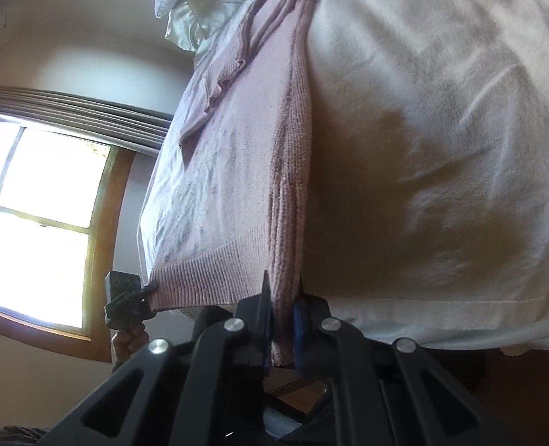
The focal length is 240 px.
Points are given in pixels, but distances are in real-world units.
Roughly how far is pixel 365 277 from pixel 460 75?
147 mm

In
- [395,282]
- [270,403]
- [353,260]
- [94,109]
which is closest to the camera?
[395,282]

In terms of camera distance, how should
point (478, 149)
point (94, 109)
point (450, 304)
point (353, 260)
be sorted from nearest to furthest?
point (478, 149) → point (450, 304) → point (353, 260) → point (94, 109)

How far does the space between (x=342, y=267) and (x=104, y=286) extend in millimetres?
1582

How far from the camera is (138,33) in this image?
1.52 m

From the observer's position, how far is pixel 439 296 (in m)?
0.12

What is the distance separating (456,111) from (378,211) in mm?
81

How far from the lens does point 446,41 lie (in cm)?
9.2

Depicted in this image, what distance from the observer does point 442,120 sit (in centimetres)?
10.5

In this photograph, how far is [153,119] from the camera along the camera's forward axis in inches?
58.09

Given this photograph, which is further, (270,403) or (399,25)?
(270,403)

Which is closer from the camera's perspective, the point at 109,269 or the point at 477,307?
the point at 477,307

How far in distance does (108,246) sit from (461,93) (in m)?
1.70

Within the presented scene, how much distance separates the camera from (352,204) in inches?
6.35

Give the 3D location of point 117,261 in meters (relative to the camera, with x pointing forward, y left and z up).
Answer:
(1.309, 0.999, -0.250)

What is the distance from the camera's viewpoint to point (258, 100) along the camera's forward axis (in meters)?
0.29

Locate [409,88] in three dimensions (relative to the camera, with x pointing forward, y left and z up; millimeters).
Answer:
(118, -84, 84)

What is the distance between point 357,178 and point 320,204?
0.125 feet

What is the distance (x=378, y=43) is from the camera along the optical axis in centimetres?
13.5

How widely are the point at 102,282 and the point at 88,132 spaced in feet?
3.24

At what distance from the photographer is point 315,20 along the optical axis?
20.6 cm

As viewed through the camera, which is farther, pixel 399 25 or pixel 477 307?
pixel 399 25

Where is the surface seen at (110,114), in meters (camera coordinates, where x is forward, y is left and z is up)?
(1.296, 1.149, 0.747)
